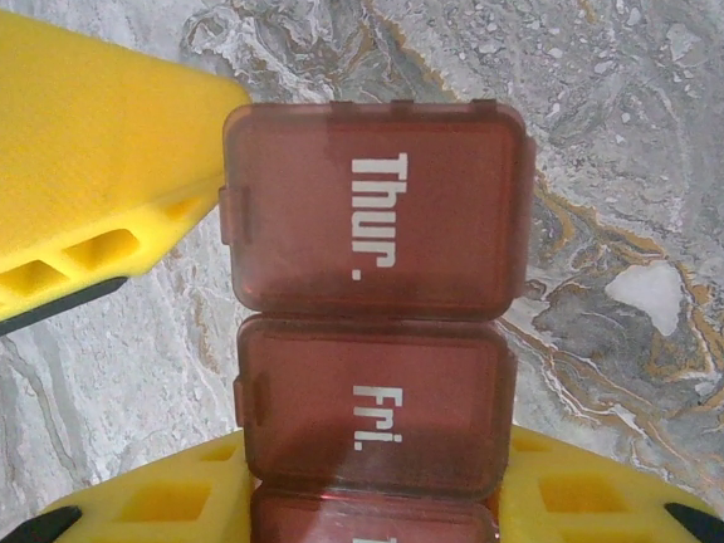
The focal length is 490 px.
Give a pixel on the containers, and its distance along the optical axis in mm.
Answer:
[373,209], 63 mm

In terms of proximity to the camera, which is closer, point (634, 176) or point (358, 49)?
point (634, 176)

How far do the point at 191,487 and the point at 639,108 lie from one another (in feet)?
0.513

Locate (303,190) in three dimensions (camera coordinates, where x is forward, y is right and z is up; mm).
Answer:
(64, -8, 11)

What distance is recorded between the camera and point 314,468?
73 millimetres

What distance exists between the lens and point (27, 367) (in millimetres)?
260

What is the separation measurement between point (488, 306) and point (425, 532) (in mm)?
36

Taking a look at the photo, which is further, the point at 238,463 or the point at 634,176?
the point at 634,176

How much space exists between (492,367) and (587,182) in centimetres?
10.9

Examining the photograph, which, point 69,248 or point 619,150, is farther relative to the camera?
point 619,150

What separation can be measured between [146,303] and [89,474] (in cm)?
8.8

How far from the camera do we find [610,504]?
67 millimetres

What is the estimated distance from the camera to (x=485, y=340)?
0.066 meters

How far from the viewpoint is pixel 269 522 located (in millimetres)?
75

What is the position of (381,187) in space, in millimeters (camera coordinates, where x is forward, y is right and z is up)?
(62, 2, 11)

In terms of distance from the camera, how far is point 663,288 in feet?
0.465

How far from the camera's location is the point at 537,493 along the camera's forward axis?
6.7 cm

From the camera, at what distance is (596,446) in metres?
0.146
